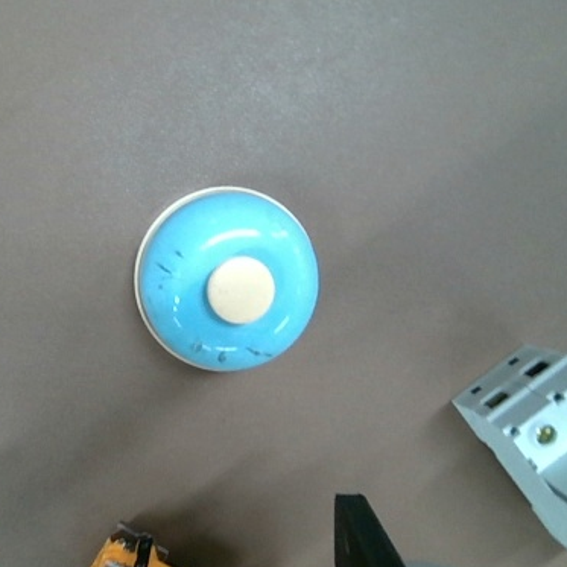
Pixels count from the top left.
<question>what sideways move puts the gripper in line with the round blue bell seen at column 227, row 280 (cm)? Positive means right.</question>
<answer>1.9</answer>
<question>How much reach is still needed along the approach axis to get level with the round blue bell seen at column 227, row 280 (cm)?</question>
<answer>1.4</answer>
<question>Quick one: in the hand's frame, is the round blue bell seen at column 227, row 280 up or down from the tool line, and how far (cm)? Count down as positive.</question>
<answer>-6.2</answer>
